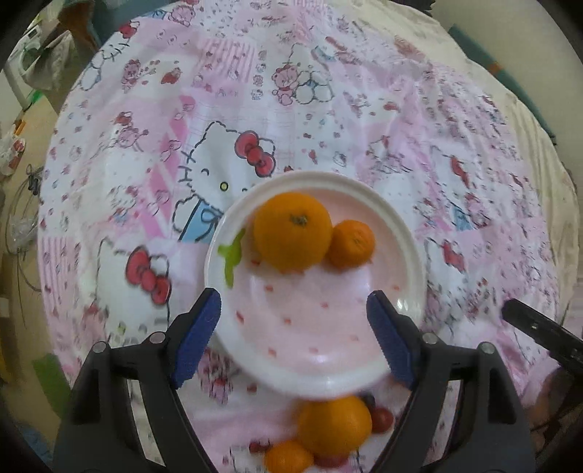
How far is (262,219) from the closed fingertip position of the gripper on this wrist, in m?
0.062

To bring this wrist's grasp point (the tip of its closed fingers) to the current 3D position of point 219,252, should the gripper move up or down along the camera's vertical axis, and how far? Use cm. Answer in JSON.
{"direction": "up", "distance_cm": 2.1}

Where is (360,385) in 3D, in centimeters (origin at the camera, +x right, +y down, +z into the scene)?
(5.6, 12.5, 14.8)

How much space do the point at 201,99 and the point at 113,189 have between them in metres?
0.144

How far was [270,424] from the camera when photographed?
5.58 inches

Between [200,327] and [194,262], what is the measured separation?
3.74 inches

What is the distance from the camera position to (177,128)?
19.5 cm

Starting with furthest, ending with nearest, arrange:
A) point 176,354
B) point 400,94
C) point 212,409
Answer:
point 400,94
point 212,409
point 176,354

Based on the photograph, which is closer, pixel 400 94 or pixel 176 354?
pixel 176 354

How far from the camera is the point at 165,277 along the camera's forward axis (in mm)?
152

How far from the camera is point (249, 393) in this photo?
0.489 ft

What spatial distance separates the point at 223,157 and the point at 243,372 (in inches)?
7.75

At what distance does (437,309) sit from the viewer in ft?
0.666

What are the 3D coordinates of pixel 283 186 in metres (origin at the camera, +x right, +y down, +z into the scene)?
(-0.008, -0.042, 0.197)

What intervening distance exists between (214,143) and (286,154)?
7.7 cm

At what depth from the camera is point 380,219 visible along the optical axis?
21.6 cm

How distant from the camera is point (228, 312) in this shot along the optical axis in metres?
0.157

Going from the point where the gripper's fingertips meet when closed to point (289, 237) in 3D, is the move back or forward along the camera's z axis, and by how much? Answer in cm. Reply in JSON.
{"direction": "forward", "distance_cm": 2.6}

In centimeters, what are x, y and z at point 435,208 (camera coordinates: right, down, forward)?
(18.2, -3.2, 24.4)

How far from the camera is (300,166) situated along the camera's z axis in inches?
8.73

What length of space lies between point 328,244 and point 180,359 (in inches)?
5.33

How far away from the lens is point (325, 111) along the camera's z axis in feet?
0.781

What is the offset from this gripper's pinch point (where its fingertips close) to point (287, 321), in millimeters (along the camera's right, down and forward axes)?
(-4, 39, 50)

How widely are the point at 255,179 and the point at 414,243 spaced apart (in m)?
0.170

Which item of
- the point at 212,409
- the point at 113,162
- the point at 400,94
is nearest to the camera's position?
the point at 212,409

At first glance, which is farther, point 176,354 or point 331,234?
point 331,234

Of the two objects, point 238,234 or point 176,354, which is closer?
point 176,354
